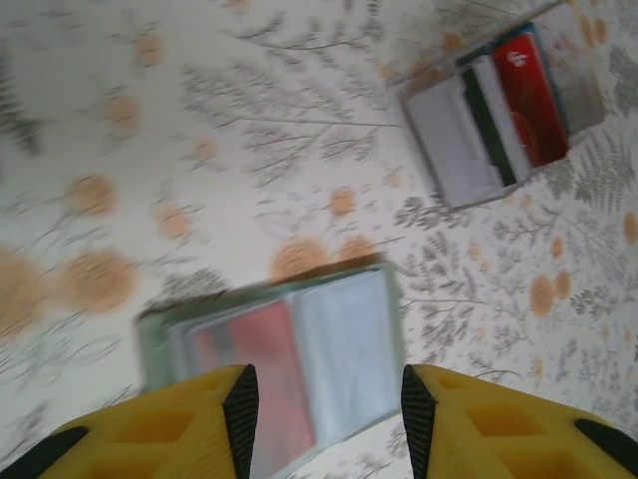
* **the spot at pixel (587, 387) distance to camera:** 408 millimeters
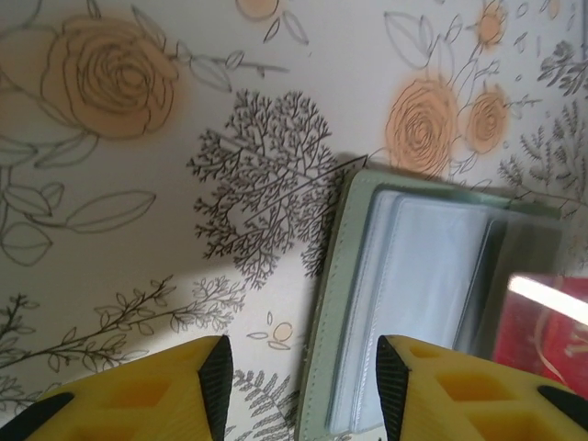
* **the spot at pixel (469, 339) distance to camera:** 173 millimeters
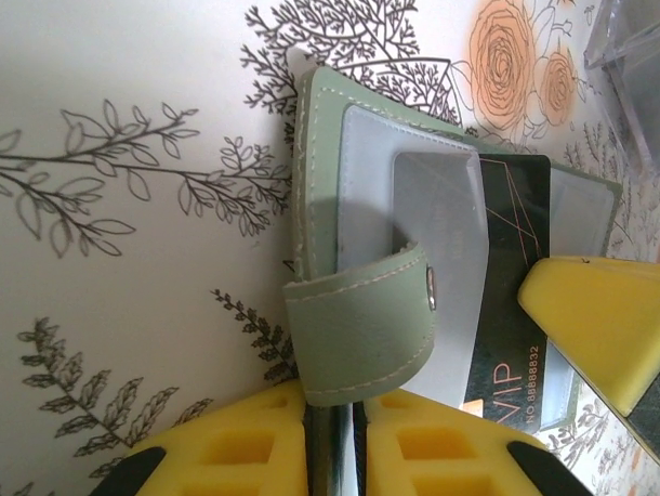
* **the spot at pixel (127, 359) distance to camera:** 70 millimeters
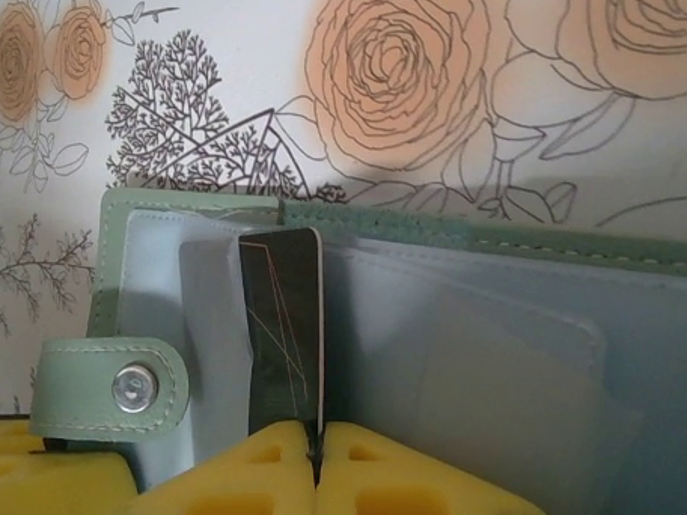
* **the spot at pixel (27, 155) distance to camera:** 182 millimeters
